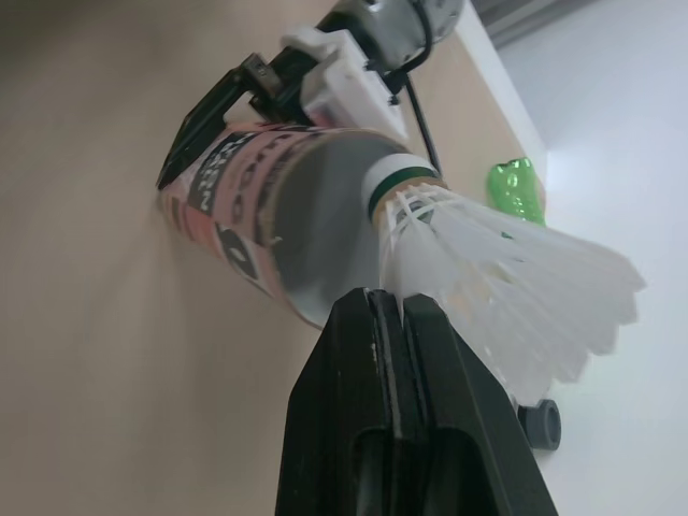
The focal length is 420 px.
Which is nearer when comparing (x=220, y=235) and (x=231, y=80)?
(x=220, y=235)

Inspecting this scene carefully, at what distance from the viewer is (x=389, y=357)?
0.07 m

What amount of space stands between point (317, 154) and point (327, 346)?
0.07 metres

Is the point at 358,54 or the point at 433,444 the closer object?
the point at 433,444

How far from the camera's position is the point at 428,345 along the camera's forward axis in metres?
0.07

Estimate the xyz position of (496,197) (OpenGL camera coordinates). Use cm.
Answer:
(22.2, 9.2, -61.5)

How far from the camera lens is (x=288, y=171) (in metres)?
0.13

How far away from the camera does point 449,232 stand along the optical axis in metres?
0.10

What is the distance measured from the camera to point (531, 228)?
0.11 m

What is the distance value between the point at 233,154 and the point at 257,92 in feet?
0.23

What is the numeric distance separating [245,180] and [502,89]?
0.77 metres

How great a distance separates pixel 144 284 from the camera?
233 millimetres

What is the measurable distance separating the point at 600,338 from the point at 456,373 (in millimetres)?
62

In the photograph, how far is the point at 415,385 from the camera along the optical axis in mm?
64

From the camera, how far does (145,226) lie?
0.24 metres

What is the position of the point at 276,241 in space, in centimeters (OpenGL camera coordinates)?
(-2.1, 0.6, -13.1)

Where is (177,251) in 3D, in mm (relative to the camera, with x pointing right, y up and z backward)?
(-98, 5, -249)

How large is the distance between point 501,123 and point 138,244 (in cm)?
69.2

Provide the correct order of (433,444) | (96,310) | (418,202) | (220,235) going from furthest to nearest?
1. (96,310)
2. (220,235)
3. (418,202)
4. (433,444)

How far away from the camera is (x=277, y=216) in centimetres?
13.2

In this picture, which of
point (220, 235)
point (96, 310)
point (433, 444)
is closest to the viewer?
point (433, 444)

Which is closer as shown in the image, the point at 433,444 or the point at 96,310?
the point at 433,444
